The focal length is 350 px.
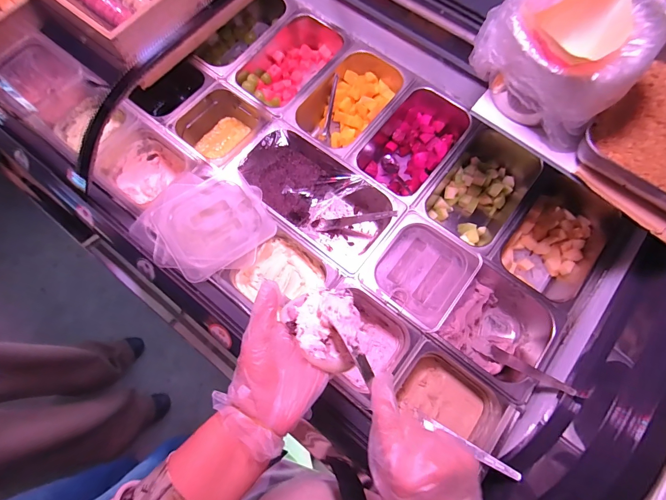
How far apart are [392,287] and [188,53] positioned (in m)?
0.676

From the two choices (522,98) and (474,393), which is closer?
(522,98)

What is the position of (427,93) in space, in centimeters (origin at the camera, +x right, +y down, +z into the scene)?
(20.9, -34.6, 76.8)

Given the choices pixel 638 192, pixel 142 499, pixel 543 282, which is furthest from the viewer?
pixel 543 282

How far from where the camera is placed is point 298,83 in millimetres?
838

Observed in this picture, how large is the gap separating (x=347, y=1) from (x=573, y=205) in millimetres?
664

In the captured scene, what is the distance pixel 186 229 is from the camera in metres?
0.615

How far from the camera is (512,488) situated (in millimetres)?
505

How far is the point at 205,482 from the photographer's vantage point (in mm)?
301

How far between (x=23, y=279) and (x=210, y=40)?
138.8 cm

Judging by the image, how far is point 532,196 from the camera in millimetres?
646

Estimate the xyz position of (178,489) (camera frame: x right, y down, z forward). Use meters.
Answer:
(-0.129, 0.199, 0.289)

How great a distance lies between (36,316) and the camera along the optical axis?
4.659 ft

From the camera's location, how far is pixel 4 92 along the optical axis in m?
0.765

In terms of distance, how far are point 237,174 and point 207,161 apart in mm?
95

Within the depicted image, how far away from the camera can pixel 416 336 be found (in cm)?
58.3

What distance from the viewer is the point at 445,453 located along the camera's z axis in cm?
28.8

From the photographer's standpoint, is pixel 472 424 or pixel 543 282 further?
pixel 543 282

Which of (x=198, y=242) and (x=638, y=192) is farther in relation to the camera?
(x=198, y=242)

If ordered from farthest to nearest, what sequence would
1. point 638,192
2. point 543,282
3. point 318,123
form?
point 318,123 > point 543,282 > point 638,192

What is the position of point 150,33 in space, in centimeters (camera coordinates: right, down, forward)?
(-36.8, -43.6, 69.9)

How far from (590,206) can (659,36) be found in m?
0.370

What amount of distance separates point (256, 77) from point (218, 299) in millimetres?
528
